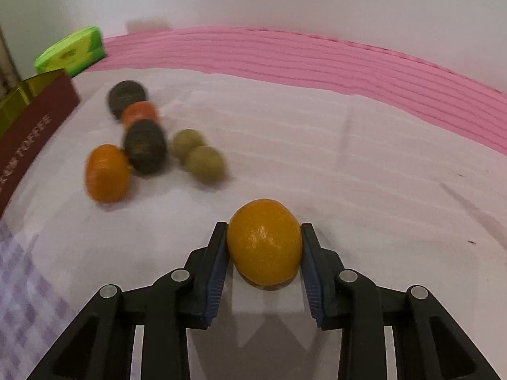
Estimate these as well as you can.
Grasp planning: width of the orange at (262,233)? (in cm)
3.4 cm
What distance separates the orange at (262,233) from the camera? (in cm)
10.0 cm
